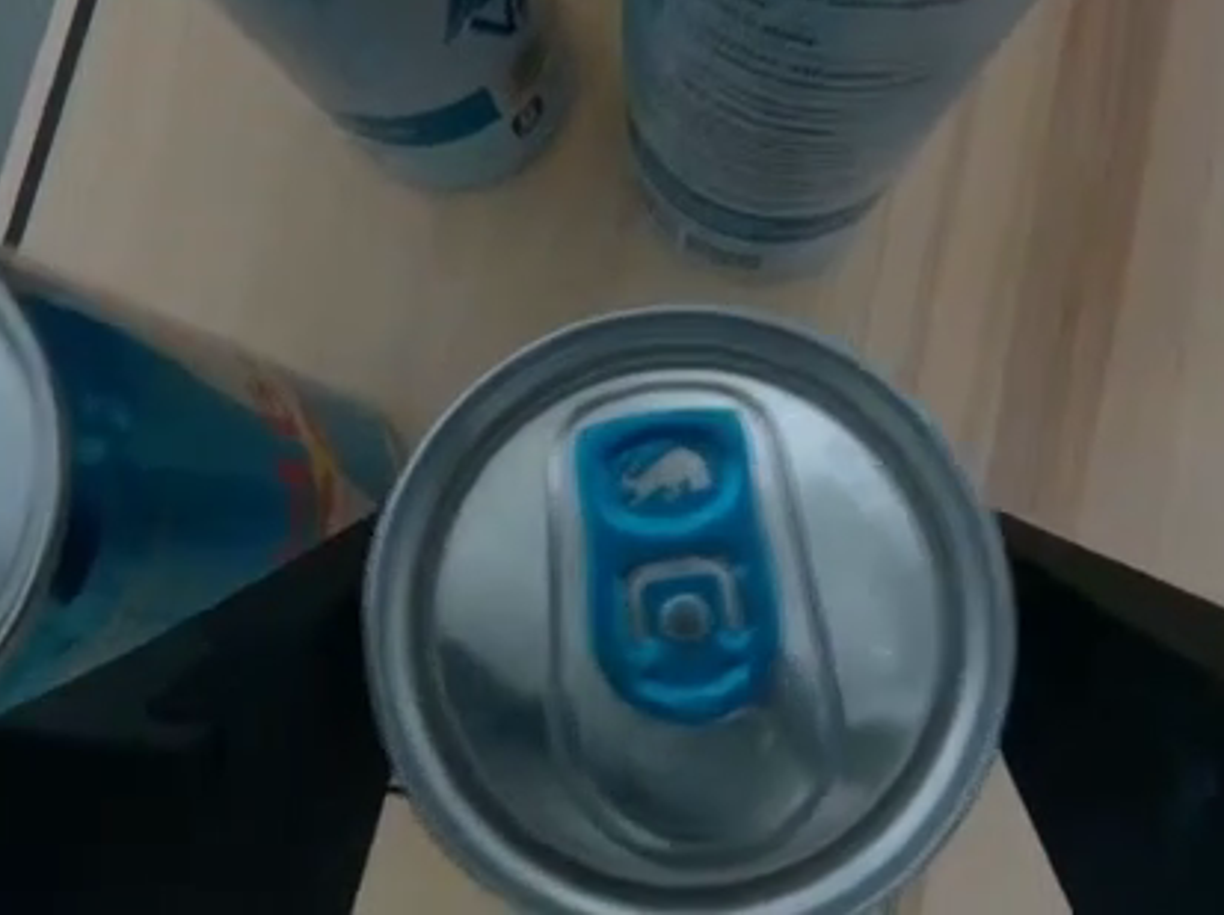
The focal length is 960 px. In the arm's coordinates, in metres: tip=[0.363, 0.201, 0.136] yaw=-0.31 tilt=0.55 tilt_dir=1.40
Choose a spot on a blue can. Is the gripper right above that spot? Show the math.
Blue can: pixel (686, 602)
Going straight down, the gripper lands at: (717, 559)
Offset right in the picture: about -0.003 m
Offset up in the picture: about -0.004 m
Picture right, in the arm's axes = (cos(yaw), sin(yaw)) = (cos(-0.31), sin(-0.31)) = (0.952, -0.305)
Picture up, in the arm's axes = (-sin(yaw), cos(yaw)) = (0.305, 0.952)
Move = offset right * picture right + offset up * picture up = -0.003 * (0.952, -0.305) + (-0.004) * (0.305, 0.952) = (-0.004, -0.003) m
New position = tip + move = (0.363, 0.201) + (-0.004, -0.003) = (0.359, 0.198) m
Distance to move = sqrt((-0.004)^2 + (-0.003)^2) = 0.005 m
Lined up (within 0.02 m)? 0.005 < 0.02, so yes
